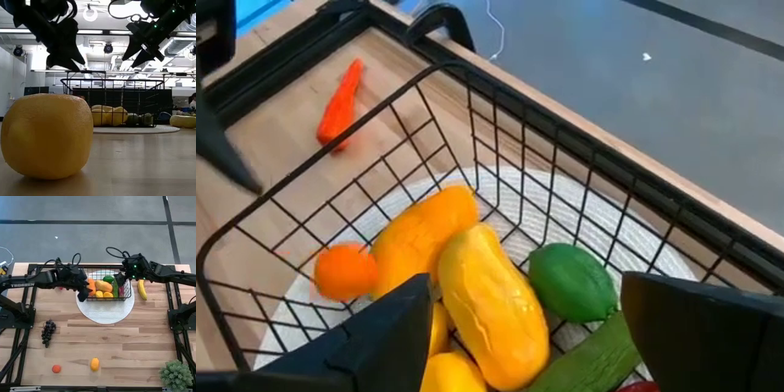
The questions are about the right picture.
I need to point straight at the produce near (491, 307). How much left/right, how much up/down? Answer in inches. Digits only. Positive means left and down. [+0.5, +3.5]
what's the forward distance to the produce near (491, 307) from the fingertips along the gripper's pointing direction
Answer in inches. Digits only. 5.1
